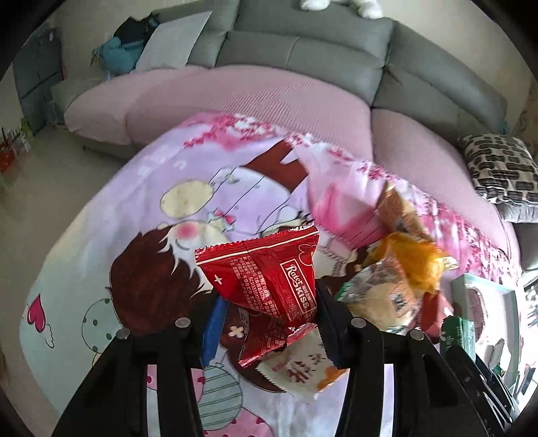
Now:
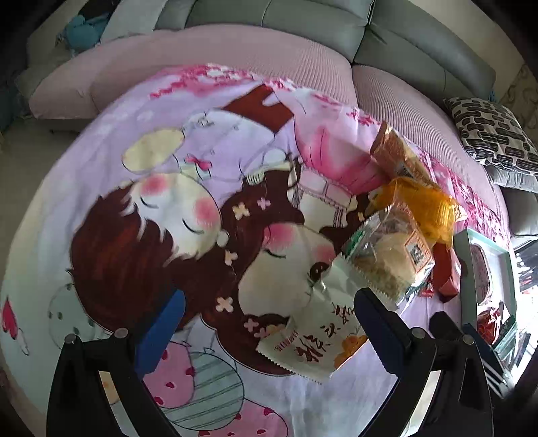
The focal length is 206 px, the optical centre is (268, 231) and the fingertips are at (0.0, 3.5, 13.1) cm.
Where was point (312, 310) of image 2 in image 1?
[303, 342]
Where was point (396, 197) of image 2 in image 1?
[388, 253]
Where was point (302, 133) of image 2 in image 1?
[314, 191]
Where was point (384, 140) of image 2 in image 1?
[386, 196]
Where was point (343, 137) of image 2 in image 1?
[350, 194]
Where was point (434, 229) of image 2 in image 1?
[423, 280]
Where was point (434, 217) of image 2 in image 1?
[422, 269]
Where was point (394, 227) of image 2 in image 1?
[382, 279]
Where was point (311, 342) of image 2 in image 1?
[300, 366]
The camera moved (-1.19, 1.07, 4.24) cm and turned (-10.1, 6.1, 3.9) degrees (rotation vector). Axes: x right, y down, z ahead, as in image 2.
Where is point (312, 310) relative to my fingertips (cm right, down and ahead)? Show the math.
Same point in image 1: (303, 342)
Lens distortion: too large to triangulate
Estimated depth ≈ 12.9 cm
Right of the camera ≈ 3.0 cm
Down from the camera ≈ 5.3 cm
From the fingertips = (right, down, depth) - fingertips = (3.0, 5.3, 12.9) - (0.0, 3.5, 13.1) = (3.0, 1.8, -0.2) cm
Is that point where the fingertips would close? maybe
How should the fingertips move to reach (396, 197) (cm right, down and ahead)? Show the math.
Same point in image 1: (388, 253)
Lens distortion: too large to triangulate
Estimated depth ≈ 16.2 cm
Right of the camera ≈ 11.9 cm
Down from the camera ≈ -3.1 cm
From the fingertips = (right, down, depth) - fingertips = (11.9, -3.1, 16.2) - (0.0, 3.5, 13.1) = (11.9, -6.6, 3.1) cm
Is that point where the fingertips would close? no
